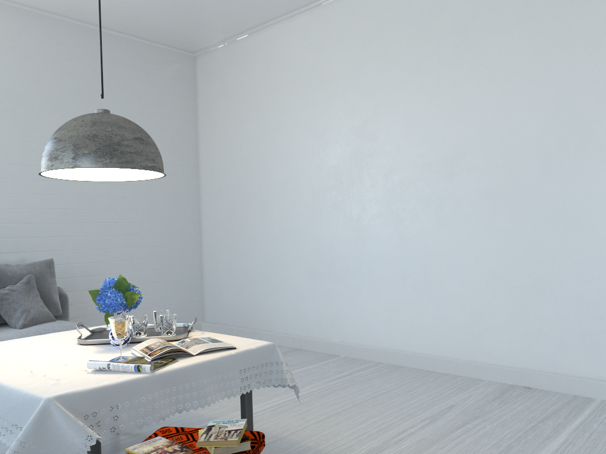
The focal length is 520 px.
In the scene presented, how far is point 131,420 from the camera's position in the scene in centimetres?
202

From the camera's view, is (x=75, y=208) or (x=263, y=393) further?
(x=75, y=208)

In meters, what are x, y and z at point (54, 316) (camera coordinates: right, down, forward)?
(-2.42, 0.78, 5.11)

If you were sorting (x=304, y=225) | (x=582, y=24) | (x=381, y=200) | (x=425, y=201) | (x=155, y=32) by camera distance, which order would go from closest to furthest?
(x=582, y=24), (x=425, y=201), (x=381, y=200), (x=304, y=225), (x=155, y=32)

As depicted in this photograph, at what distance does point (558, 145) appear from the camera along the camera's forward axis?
3.95 m

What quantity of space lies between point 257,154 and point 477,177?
272 cm

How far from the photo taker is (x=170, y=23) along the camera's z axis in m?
5.90

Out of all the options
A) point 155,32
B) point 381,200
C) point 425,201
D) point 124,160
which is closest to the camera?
point 124,160

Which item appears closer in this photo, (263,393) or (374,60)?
(263,393)

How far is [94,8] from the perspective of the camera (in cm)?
547

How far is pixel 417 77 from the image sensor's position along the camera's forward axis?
4.74m

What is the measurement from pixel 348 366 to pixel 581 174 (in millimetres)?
2571

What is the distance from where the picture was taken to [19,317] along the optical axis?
449 cm

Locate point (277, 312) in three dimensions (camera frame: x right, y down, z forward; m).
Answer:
(-0.30, 0.87, 6.02)

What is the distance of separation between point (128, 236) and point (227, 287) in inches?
53.1

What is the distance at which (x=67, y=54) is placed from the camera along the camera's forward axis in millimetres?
5692

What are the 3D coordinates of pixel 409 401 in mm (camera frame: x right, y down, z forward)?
(782, 1217, 3863)

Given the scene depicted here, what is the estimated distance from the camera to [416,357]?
4790 millimetres

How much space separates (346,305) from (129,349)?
3.02 m

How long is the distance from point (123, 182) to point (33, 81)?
4.60 ft

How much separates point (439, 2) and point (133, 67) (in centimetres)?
364

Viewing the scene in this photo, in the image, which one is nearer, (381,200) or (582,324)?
(582,324)

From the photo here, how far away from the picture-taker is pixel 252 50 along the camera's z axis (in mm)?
6189
